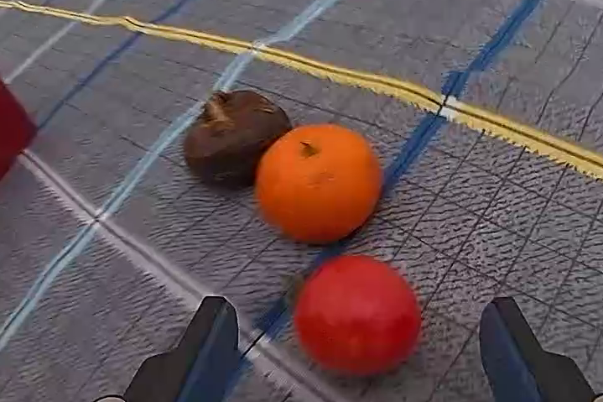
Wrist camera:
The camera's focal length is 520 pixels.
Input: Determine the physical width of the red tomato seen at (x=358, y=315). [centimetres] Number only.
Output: 3.1
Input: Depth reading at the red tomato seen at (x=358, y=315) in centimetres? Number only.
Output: 11.9
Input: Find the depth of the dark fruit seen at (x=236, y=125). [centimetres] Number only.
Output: 17.7
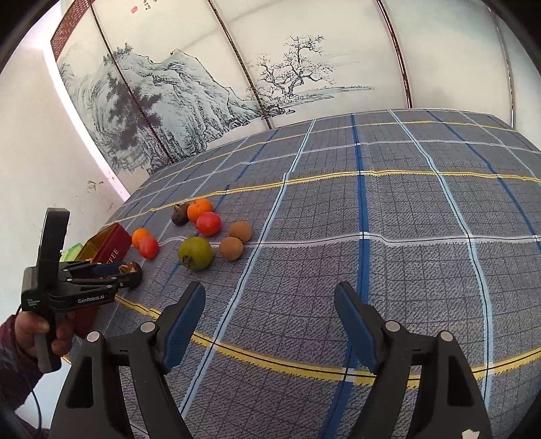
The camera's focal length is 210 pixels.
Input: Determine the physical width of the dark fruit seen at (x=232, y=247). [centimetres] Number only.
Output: 2.5
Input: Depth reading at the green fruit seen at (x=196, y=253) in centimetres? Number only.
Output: 19.9
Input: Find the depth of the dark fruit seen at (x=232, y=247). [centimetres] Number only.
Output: 20.1
